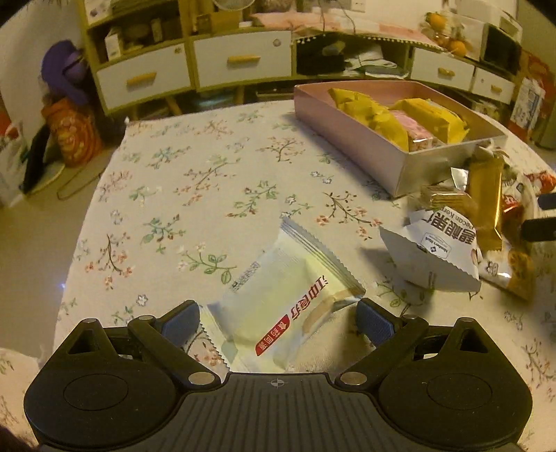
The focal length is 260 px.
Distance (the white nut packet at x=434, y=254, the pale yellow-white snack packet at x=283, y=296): 94 mm.
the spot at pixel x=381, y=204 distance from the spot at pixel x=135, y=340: 211 mm.
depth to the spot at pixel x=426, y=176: 214 mm.
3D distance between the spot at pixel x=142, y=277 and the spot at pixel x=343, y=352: 149 mm.
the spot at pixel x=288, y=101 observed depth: 376 mm.
